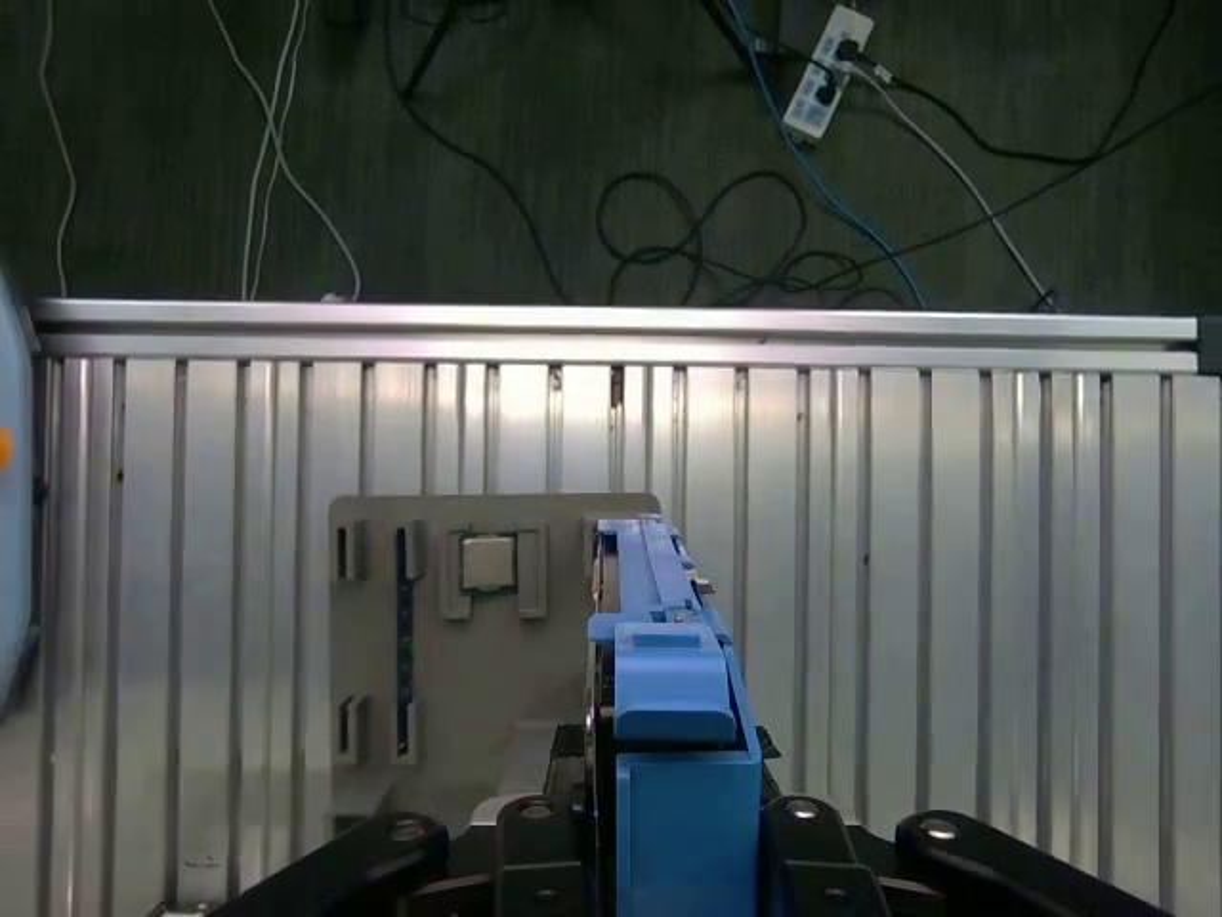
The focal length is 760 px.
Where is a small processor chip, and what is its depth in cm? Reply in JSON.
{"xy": [487, 562], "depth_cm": 46.5}
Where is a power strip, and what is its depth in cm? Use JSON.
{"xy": [825, 65], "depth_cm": 131.3}
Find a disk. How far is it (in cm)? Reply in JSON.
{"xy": [669, 669], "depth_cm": 11.9}
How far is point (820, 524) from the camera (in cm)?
48.7
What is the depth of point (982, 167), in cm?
135.8
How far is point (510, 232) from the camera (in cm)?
133.8
